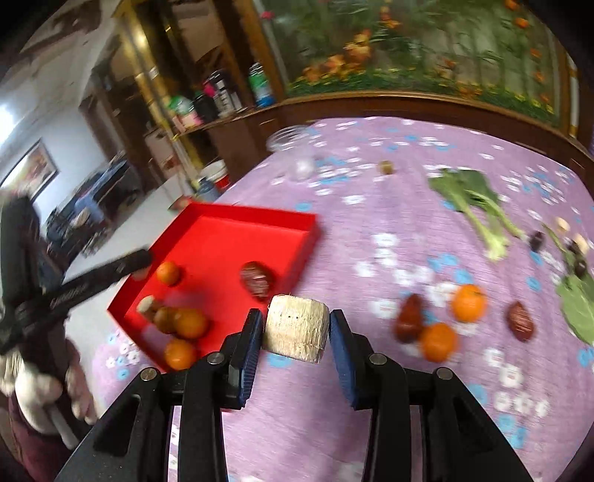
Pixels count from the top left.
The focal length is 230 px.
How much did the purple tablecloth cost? The photo can't show its price.
does the camera sit more than 0.3 metres from the spot at (297, 328)
Write 1 for yes and 0 for no. 0
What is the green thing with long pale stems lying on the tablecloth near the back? A leafy green vegetable
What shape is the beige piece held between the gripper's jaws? It is a short, stubby chunk, roughly like a cylinder.
